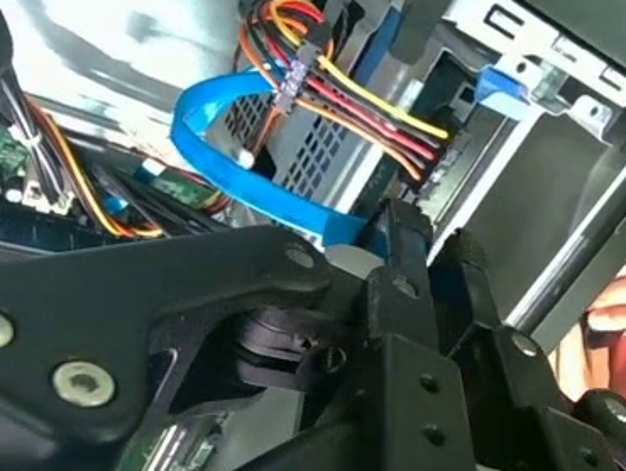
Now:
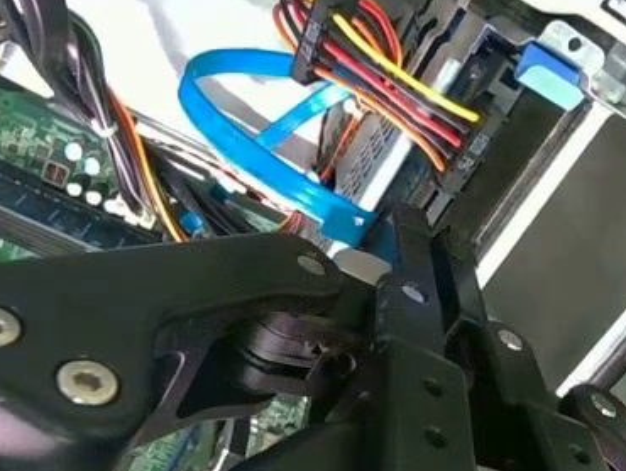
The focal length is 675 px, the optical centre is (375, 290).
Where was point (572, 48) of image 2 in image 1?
[519, 70]
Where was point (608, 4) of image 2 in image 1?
[556, 44]
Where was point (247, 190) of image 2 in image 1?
[167, 168]
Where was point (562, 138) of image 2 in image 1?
[504, 134]
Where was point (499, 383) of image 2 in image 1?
on the gripper
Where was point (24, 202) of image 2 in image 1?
out of view
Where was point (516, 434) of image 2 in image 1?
on the gripper
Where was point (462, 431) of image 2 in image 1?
on the gripper
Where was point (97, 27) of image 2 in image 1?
out of view
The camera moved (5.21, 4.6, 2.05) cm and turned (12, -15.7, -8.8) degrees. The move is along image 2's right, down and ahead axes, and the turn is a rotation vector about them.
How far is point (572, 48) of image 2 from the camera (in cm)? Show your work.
Same point in image 1: (519, 70)
Lens distortion: small
Corrected for the turn = (519, 70) rotated by (-12, 15.7, 8.8) degrees = (743, 244)
Parallax in y = 244 - 48 = 196 px
Pixels from centre = 244 - 290 = -46 px
Depth = (focal length * move down - pixels from centre * move ahead) / parallax = (675 * 4.6 - (-46) * 2.05) / 196 = (3105 - (-94.3)) / 196 = 3199.3 / 196 = 16.3 cm
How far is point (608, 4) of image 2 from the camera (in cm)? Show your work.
Same point in image 1: (556, 44)
Lens distortion: small
Corrected for the turn = (556, 44) rotated by (-12, 15.7, 8.8) degrees = (789, 222)
Parallax in y = 222 - 4 = 218 px
Pixels from centre = 222 - 290 = -68 px
Depth = (focal length * move down - pixels from centre * move ahead) / parallax = (675 * 4.6 - (-68) * 2.05) / 218 = (3105 - (-139.4)) / 218 = 3244.4 / 218 = 14.9 cm
